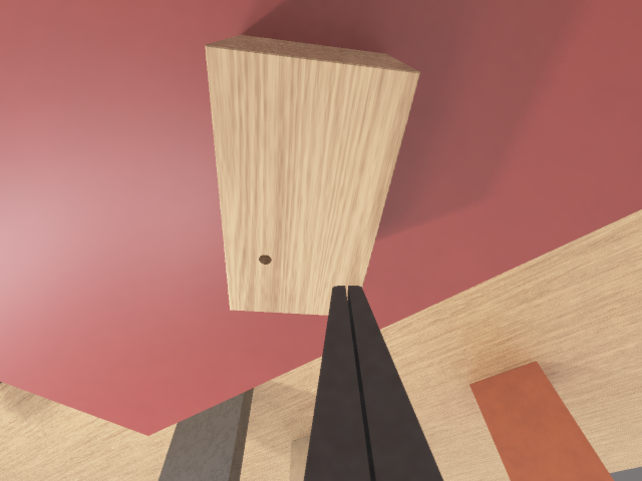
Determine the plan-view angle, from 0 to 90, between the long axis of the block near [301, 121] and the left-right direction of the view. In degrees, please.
84
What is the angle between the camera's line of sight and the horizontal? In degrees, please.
54
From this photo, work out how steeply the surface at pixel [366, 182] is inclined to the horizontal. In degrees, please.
0
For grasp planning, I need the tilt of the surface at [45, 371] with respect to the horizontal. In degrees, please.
0
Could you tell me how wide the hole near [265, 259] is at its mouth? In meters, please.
0.007
